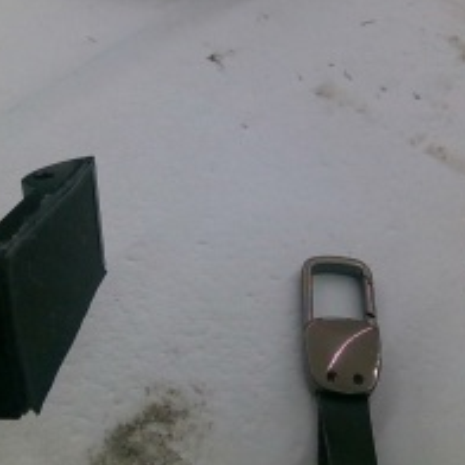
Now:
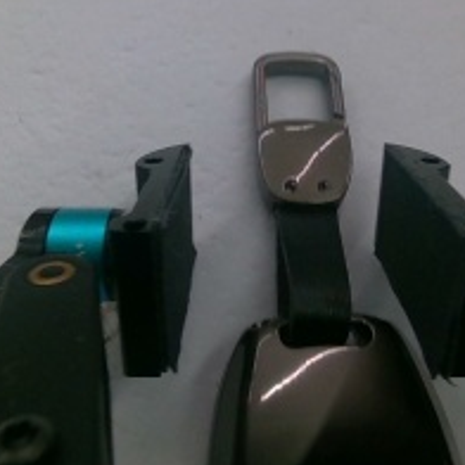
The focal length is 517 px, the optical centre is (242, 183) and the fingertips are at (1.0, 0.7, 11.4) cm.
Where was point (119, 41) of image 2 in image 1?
[196, 235]
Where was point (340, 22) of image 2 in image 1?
[373, 228]
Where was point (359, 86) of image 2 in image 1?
[388, 285]
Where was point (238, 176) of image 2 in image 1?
[287, 360]
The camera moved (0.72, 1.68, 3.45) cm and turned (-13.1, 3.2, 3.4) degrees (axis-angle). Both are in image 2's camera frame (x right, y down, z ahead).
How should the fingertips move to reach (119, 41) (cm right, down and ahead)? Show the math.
Same point in image 1: (196, 235)
Lens distortion: small
Corrected for the turn = (196, 235) rotated by (13.1, -3.2, -3.4) degrees = (166, 120)
Disparity in y = 120 - 41 = 79 px
Pixels from centre = 120 - 183 = -63 px
Depth = (focal length · move down - pixels from centre · move ahead) / disparity = (517 · 1.68 - (-63) · 3.45) / 79 = (868.56 - (-217.35)) / 79 = 1085.91 / 79 = 13.7 cm
Right of the camera = (x - centre x) · depth / focal length = (119 - 242) · 13.7 / 517 = -3.3 cm
Down from the camera = (y - centre y) · depth / focal length = (41 - 183) · 13.7 / 517 = -3.8 cm
From the fingertips = (right, down, depth) - fingertips = (-3.3, -3.8, 13.7) - (1.0, 0.7, 11.4) = (-4.3, -4.5, 2.3) cm
Would the fingertips close on that exact spot? no
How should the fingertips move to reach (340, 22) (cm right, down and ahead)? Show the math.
Same point in image 1: (373, 228)
Lens distortion: small
Corrected for the turn = (373, 228) rotated by (13.1, -3.2, -3.4) degrees = (342, 102)
Disparity in y = 102 - 22 = 80 px
Pixels from centre = 102 - 183 = -81 px
Depth = (focal length · move down - pixels from centre · move ahead) / disparity = (517 · 1.68 - (-81) · 3.45) / 80 = (868.56 - (-279.45)) / 80 = 1148.01 / 80 = 14.4 cm
Right of the camera = (x - centre x) · depth / focal length = (340 - 242) · 14.4 / 517 = 2.7 cm
Down from the camera = (y - centre y) · depth / focal length = (22 - 183) · 14.4 / 517 = -4.5 cm
From the fingertips = (right, down, depth) - fingertips = (2.7, -4.5, 14.4) - (1.0, 0.7, 11.4) = (1.7, -5.2, 3.0) cm
Would the fingertips close on that exact spot? no
